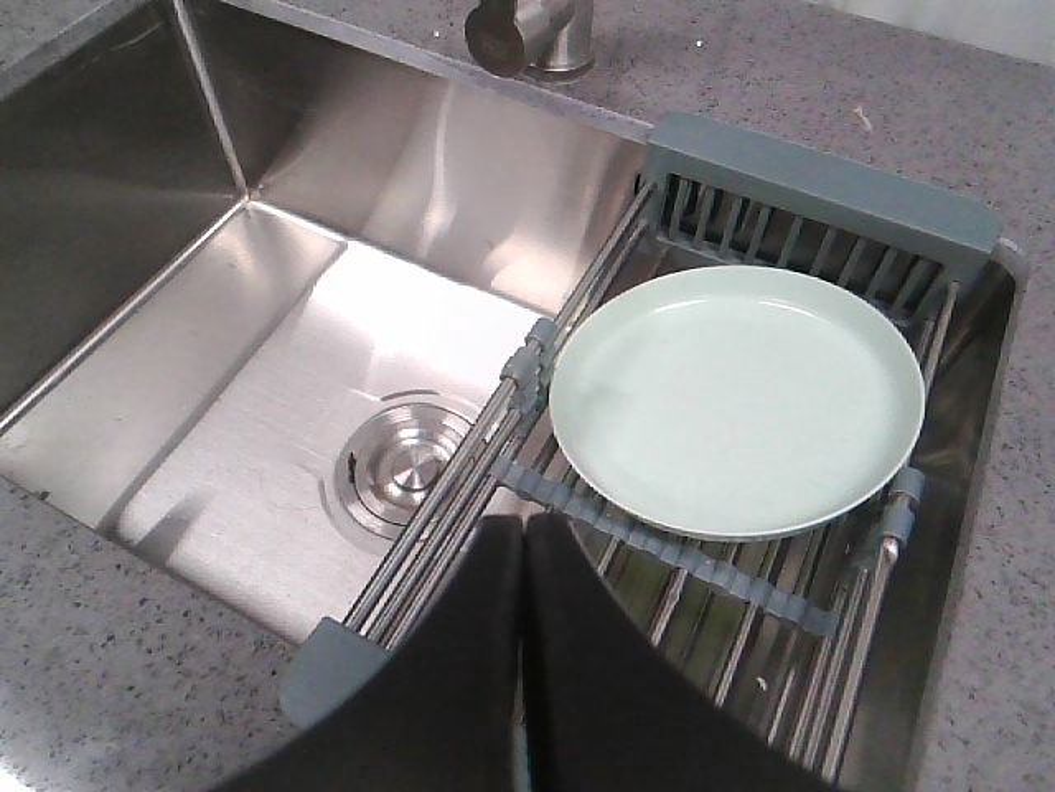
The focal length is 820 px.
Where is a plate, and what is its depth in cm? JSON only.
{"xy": [737, 401], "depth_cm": 43.4}
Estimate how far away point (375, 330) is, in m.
0.653
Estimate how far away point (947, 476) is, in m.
0.360
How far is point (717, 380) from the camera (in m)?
0.446
